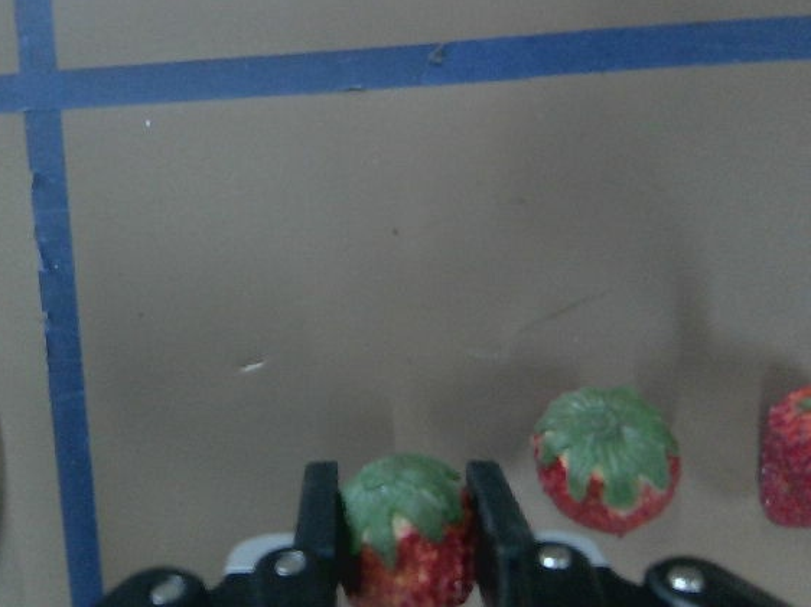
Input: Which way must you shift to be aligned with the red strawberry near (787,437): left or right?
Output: right
